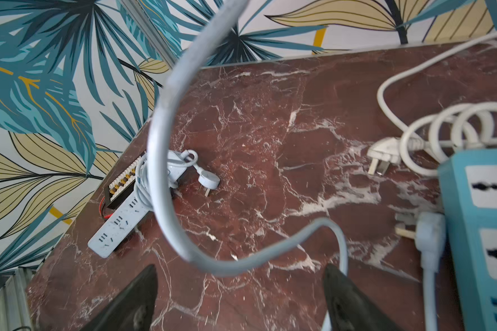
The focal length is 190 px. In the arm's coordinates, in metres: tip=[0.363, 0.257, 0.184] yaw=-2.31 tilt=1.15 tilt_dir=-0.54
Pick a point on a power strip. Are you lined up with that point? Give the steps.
Power strip: at (131, 211)
Spot straight below the gripper: (296, 298)
Error right in the picture: about -0.276 m
Error up in the picture: about 0.130 m
Picture right, in the arm's axes = (cos(yaw), sin(yaw)) = (cos(-2.31), sin(-2.31)) = (-0.674, -0.739)
Picture up, in the arm's axes = (-sin(yaw), cos(yaw)) = (0.739, -0.674)
Move = error right * picture right + error up * picture up = -0.276 * (-0.674, -0.739) + 0.130 * (0.739, -0.674) = (0.282, 0.116) m
New position = tip + move = (0.363, 0.257) + (0.282, 0.116) = (0.645, 0.373) m
Length of the move = sqrt(0.282^2 + 0.116^2) = 0.305 m
Lined up (within 0.02 m)? 0.305 >= 0.02, so no
